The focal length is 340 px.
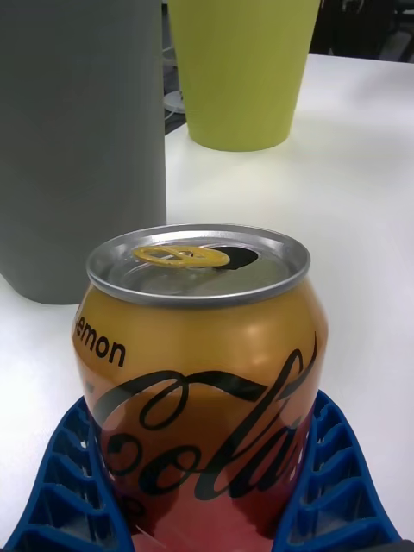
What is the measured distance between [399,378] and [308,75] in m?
0.724

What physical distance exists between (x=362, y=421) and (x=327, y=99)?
23.75 inches

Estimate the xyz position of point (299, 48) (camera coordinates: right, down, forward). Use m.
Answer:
(0.113, -0.275, 0.402)

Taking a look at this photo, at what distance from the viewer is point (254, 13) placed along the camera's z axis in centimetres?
35.4

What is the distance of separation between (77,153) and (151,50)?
0.075 meters

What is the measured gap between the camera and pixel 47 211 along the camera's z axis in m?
0.217

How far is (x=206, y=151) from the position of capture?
0.485m

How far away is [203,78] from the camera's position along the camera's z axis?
1.369 ft

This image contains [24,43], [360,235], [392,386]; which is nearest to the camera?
[24,43]

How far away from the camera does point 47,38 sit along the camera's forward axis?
0.154 m

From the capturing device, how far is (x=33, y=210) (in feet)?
0.703

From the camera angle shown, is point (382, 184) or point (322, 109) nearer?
point (382, 184)

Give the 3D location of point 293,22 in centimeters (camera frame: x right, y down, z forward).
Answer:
(9.8, -28.4, 37.4)

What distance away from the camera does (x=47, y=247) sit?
0.239m

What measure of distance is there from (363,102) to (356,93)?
4.5cm

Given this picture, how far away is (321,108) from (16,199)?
1.843 feet

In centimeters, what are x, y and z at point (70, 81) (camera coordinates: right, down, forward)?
(-6.9, -10.0, 17.0)

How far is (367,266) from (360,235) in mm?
47

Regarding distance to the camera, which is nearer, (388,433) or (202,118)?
(388,433)

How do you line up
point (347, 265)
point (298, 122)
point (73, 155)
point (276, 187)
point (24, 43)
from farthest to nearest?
point (298, 122)
point (276, 187)
point (347, 265)
point (73, 155)
point (24, 43)

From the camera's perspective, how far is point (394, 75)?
0.721 metres

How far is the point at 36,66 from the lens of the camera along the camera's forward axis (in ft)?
0.522

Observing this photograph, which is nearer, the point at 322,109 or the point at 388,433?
the point at 388,433
